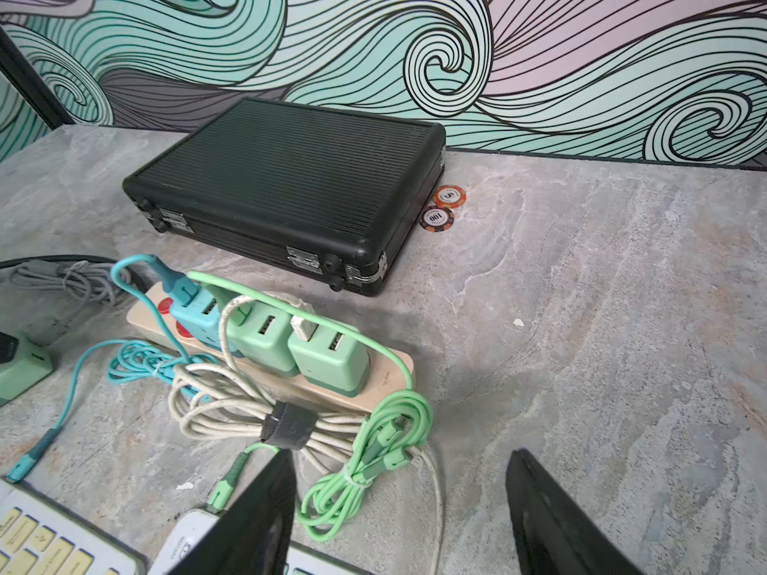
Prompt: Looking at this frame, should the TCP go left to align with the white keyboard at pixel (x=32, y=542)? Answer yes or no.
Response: yes

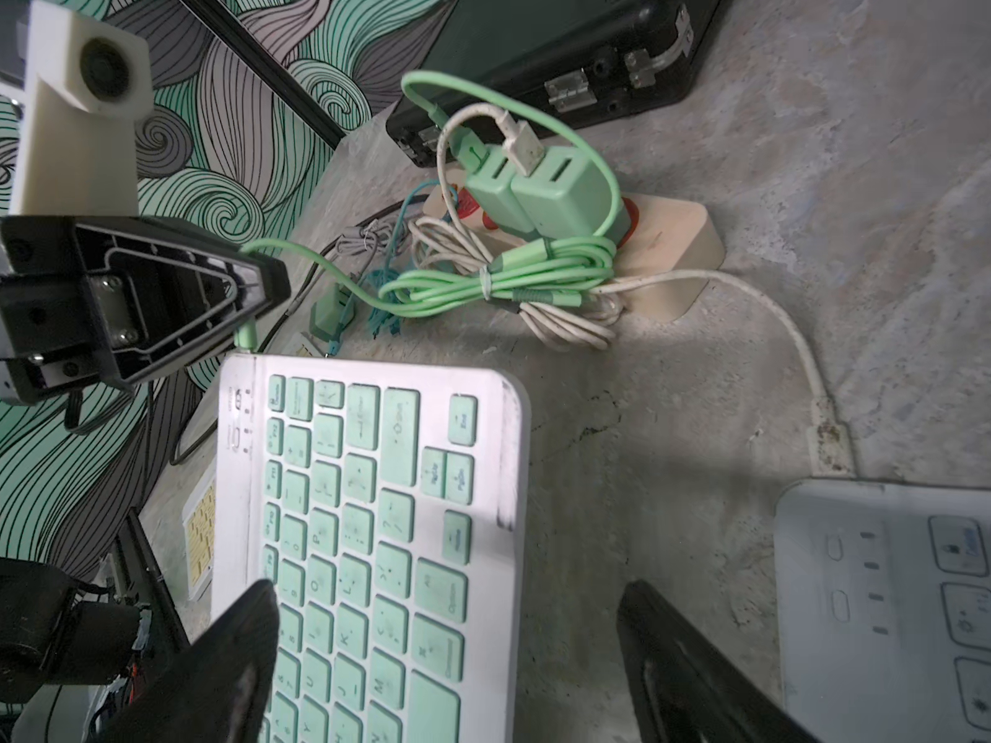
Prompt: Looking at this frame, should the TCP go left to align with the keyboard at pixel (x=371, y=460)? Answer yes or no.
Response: yes

